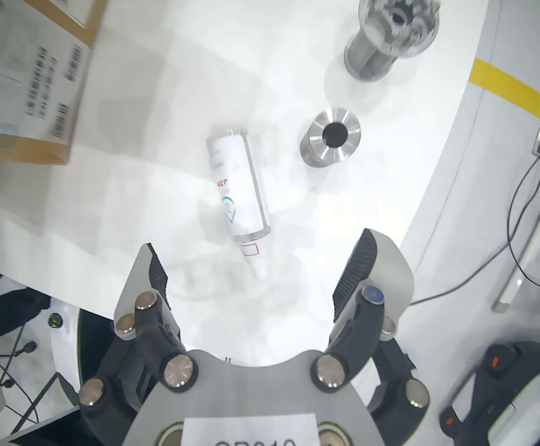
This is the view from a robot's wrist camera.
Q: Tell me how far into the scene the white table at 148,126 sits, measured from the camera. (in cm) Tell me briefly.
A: From the viewpoint of this photo, the white table at 148,126 is 21.4cm away.
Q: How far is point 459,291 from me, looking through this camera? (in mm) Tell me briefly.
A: Point 459,291 has a depth from the camera of 800mm.
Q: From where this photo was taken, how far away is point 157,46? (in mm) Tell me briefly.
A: In this image, the depth of point 157,46 is roughly 196mm.
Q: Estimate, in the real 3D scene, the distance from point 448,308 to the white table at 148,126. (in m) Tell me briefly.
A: The vector from point 448,308 to the white table at 148,126 has a length of 1.188m.
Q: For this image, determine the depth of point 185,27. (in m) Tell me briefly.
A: Measured from the camera, point 185,27 is 0.190m away.
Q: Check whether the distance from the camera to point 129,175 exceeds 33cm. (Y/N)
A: N
